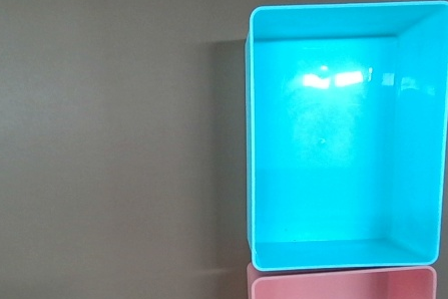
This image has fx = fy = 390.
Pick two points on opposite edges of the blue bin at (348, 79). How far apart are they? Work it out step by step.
Real size ≈ 32.0 cm
Edge pixels: (349, 4), (352, 266)
Apparent size = √((352 − 349)² + (266 − 4)²) = 262 px
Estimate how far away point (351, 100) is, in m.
0.563
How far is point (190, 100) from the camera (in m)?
0.560
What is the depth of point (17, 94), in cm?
55.8
